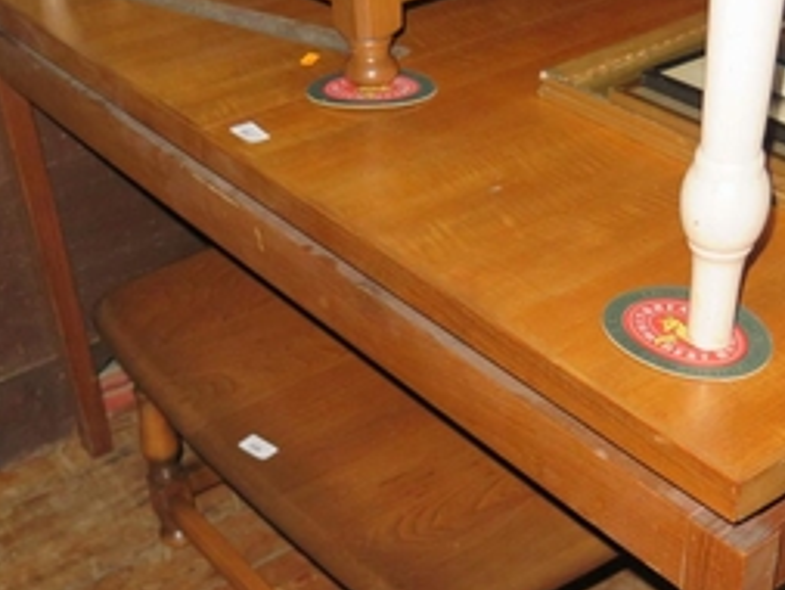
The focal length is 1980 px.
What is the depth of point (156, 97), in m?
1.50
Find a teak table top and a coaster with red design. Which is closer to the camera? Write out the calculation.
Teak table top: at (519, 206), depth: about 133.9 cm
Coaster with red design: at (668, 340), depth: about 120.0 cm
Comparison: 120.0 < 133.9
Closer: coaster with red design
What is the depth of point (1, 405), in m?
2.03
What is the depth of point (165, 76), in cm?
152.8
